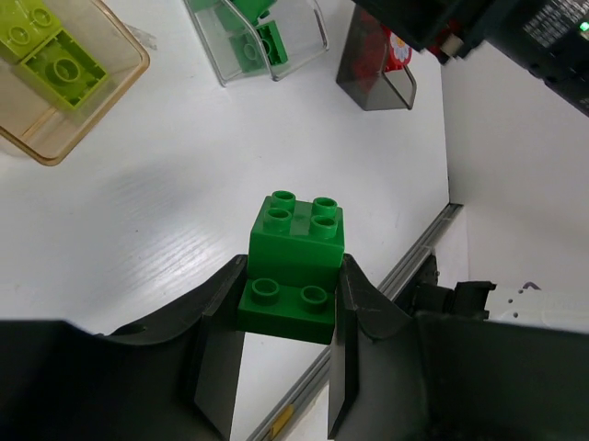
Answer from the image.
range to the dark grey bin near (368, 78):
39.7 cm
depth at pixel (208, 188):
30.7 cm
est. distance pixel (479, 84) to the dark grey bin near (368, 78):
40.2 cm
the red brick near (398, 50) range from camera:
40.7 cm
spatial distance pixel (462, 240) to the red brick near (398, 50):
54.7 cm
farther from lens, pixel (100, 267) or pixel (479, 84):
Pixel (479, 84)
